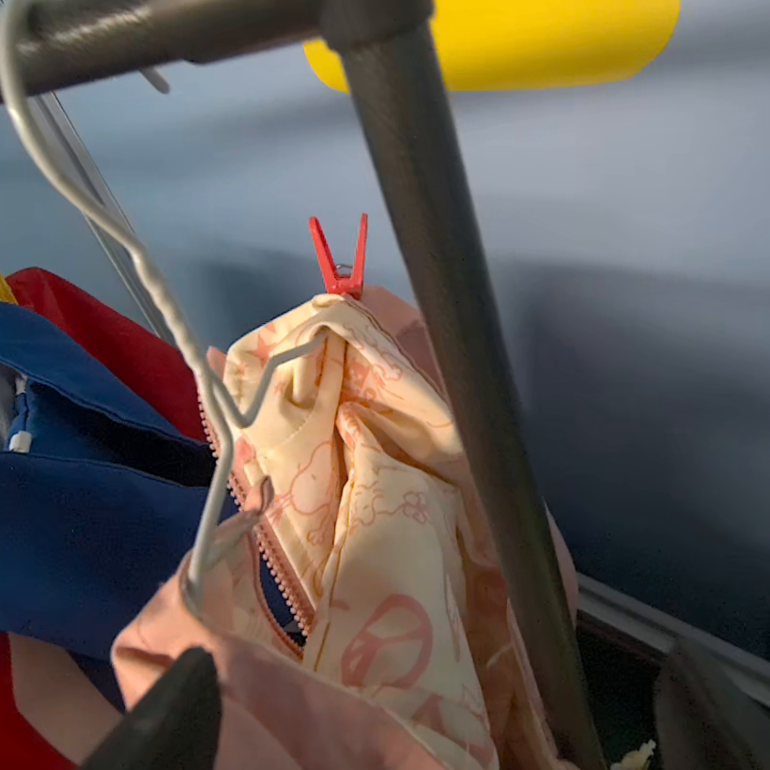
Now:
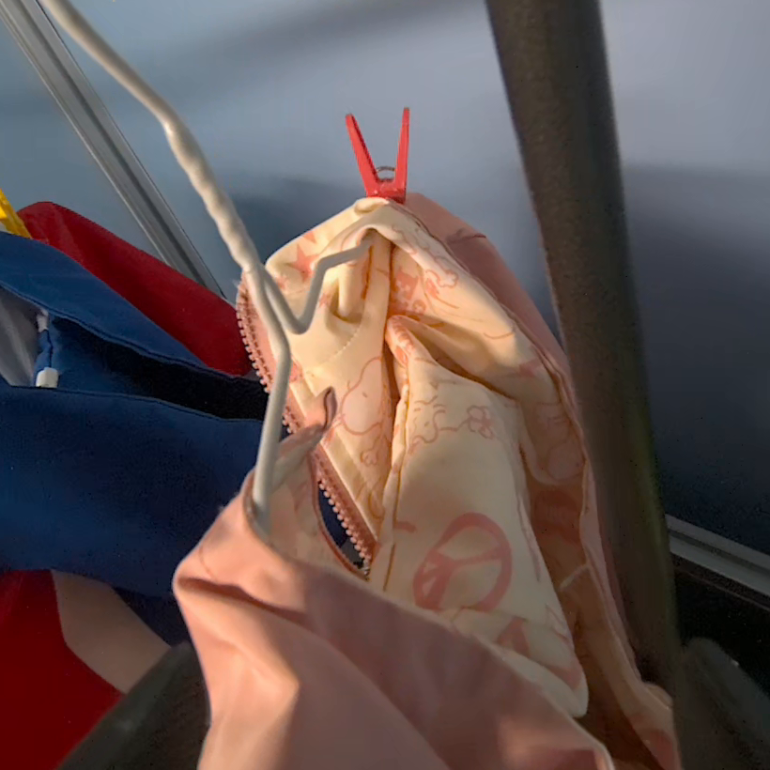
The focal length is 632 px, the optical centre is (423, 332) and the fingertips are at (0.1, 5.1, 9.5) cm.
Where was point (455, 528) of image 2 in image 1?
[384, 608]
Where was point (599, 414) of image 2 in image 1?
[497, 511]
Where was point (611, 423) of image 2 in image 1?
[508, 519]
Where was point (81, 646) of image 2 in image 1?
[31, 709]
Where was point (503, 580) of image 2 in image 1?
[423, 659]
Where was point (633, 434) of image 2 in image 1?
[529, 528]
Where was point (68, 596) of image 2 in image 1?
[22, 659]
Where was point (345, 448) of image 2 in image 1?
[292, 527]
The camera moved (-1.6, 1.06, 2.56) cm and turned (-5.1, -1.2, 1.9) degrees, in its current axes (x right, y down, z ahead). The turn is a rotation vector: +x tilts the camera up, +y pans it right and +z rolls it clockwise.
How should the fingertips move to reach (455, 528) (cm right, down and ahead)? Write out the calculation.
In image 1: (384, 608)
Lens distortion: small
Without the rotation = (384, 608) rotated by (5.1, 1.2, -1.9) degrees = (406, 544)
Shift in x = 406 - 455 = -49 px
Pixels from centre = 406 - 423 = -17 px
Depth = (focal length · move right - pixels from centre · move ahead) / shift = (632 · (-1.6) - (-17) · 2.56) / (-49) = (-1011.2 - (-43.52)) / (-49) = -967.68 / (-49) = 19.7 cm
Right of the camera ≈ 1.0 cm
Down from the camera ≈ 5.7 cm
Offset = (right, down, depth) - fingertips = (1.0, 5.7, 19.7) - (0.1, 5.1, 9.5) = (0.9, 0.6, 10.2) cm
Between the fingers? no
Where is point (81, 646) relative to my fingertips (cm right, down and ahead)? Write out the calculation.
In image 1: (31, 709)
Lens distortion: small
Without the rotation = (31, 709) rotated by (5.1, 1.2, -1.9) degrees = (78, 644)
Shift in x = 78 - 81 = -3 px, too small to triangulate
Depth by eye ≈ 28.1 cm
Right of the camera ≈ -15.2 cm
Down from the camera ≈ 13.1 cm
Offset = (right, down, depth) - fingertips = (-15.2, 13.1, 28.1) - (0.1, 5.1, 9.5) = (-15.3, 8.0, 18.6) cm
Between the fingers? no
